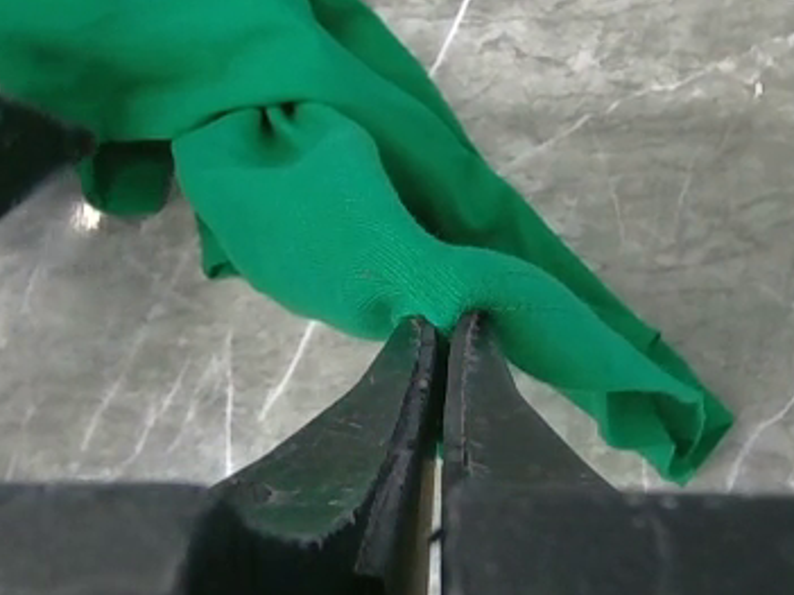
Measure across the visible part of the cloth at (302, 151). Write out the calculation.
True size ≈ 14.8 cm
Endpoints: (202, 256), (402, 47)
Apparent size = √((402 - 202)² + (256 - 47)²) = 289 px
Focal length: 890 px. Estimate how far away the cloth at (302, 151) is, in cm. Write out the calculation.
Distance = focal length · true size / apparent size = 890 · 14.8 / 289 = 45.6 cm
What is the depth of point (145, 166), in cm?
46.3
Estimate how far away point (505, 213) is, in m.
0.403
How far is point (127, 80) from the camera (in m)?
0.419
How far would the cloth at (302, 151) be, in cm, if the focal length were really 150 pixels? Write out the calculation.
Distance = focal length · true size / apparent size = 150 · 14.8 / 289 = 7.7 cm
